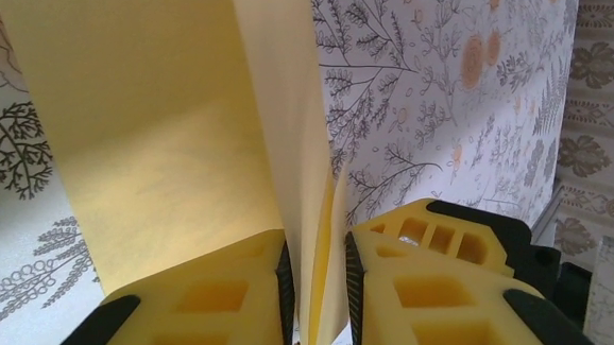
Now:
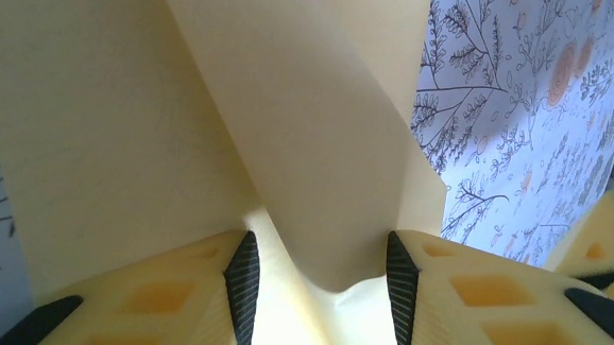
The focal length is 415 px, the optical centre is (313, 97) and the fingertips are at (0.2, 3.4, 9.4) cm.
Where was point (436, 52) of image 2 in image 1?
[342, 37]
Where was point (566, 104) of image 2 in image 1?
[485, 88]
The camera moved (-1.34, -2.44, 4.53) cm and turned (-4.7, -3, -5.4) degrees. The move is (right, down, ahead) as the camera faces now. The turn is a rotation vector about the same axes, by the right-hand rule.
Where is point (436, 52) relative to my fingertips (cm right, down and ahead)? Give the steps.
In image 1: (342, 37)
Lens distortion: small
Without the rotation = (342, 37) rotated by (4.7, 3, 5.4) degrees = (372, 5)
Parallax in x = 372 − 436 = -64 px
Pixels from centre = 372 − 313 = 59 px
Depth = (focal length × move right − pixels from centre × move ahead) / parallax = (415 × (-1.34) − 59 × 4.53) / (-64) = (-556.1 − 267.27) / (-64) = -823.37 / (-64) = 12.9 cm
Right of the camera = (x − centre x) × depth / focal length = (436 − 313) × 12.9 / 415 = 3.8 cm
Down from the camera = (y − centre y) × depth / focal length = (52 − 97) × 12.9 / 415 = -1.4 cm
Offset = (right, down, depth) − fingertips = (3.8, -1.4, 12.9) − (0.2, 3.4, 9.4) = (3.6, -4.8, 3.5) cm
Between the fingers? no
